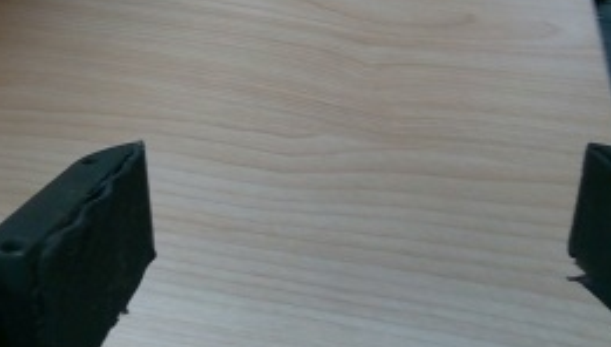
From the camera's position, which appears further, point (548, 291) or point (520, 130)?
point (520, 130)

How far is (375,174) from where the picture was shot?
20.8 cm

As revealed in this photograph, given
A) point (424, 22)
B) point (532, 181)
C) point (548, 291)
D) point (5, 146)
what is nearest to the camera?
point (548, 291)

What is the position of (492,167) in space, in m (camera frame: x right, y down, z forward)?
(0.076, -0.003, 0.207)

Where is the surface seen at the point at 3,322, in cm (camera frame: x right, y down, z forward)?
(-3.6, 1.8, 6.3)

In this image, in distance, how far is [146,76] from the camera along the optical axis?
248 millimetres

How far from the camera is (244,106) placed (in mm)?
233

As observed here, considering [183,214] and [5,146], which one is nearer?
[183,214]

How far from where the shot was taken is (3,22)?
28.0 centimetres

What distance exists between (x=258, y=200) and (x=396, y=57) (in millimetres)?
103

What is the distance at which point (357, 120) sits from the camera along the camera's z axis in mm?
225

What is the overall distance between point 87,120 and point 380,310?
15.4cm

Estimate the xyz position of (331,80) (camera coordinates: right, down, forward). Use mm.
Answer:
(12, -44, 240)

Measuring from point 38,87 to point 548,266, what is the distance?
23.8cm

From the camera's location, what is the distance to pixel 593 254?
87mm

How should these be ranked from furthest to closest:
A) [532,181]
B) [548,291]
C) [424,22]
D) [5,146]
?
1. [424,22]
2. [5,146]
3. [532,181]
4. [548,291]

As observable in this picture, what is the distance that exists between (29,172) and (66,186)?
0.162 meters

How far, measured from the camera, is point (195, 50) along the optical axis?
0.258m

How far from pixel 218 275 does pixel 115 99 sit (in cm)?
10.7

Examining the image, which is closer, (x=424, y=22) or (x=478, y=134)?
(x=478, y=134)

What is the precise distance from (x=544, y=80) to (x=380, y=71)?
0.077 meters

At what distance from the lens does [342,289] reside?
7.13 inches

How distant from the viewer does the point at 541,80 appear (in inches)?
9.19
